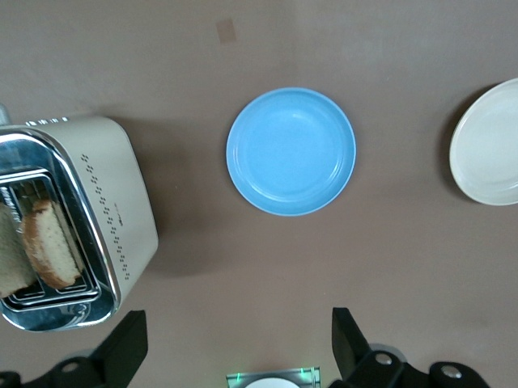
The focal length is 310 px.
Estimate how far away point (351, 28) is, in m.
0.45
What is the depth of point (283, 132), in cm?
48.6
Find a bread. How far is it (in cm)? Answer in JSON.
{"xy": [47, 248], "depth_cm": 32.3}
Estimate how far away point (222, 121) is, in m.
0.49
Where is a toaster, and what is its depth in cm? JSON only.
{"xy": [76, 163], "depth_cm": 33.9}
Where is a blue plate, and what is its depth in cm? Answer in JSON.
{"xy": [292, 145], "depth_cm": 49.3}
